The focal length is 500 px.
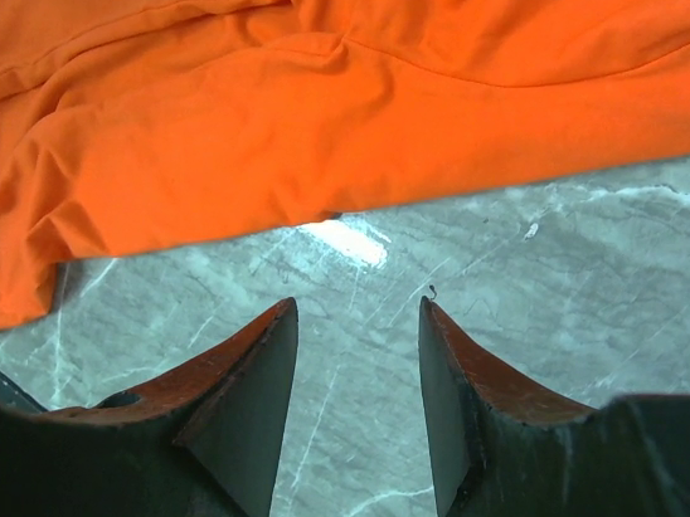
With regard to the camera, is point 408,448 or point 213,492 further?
point 408,448

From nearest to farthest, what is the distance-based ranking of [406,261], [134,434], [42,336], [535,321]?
[134,434], [535,321], [406,261], [42,336]

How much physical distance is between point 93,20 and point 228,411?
302 mm

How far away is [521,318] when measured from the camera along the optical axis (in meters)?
0.230

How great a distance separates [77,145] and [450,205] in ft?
0.793

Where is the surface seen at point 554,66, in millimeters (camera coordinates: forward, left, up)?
(190, -83, 76)

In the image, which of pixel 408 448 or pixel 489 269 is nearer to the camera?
pixel 489 269

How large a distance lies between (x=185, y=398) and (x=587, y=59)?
18.8cm

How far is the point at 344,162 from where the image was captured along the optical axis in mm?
237

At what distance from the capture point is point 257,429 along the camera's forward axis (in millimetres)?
102

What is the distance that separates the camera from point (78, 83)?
12.34 inches

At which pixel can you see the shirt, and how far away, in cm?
(339, 89), 23.2 cm

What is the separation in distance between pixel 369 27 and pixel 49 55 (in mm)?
219

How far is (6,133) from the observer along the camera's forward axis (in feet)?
1.148

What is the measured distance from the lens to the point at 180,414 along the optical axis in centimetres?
6.8

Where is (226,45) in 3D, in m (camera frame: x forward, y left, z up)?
(0.264, 0.063, 0.113)

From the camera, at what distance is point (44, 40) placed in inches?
12.56

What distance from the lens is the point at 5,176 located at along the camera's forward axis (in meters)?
0.344
